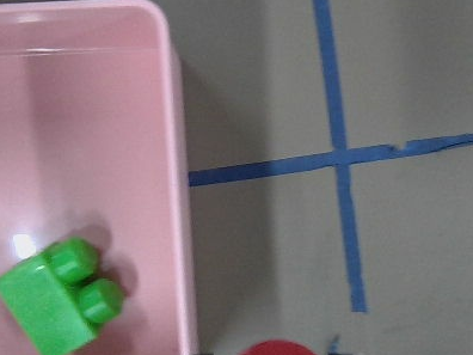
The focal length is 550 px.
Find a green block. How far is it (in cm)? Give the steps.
Location: (50, 293)
Edge pixels: (36, 256), (92, 340)
Size in pixels = sqrt((92 - 36)^2 + (340 - 256)^2) = 101 px
True size: about 5.9 cm
Distance from the camera = focal length * true size / size in pixels = 550 * 5.9 / 101 = 32.1 cm
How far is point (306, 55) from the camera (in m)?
0.33
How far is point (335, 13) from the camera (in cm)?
32.5
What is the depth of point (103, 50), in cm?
33.0
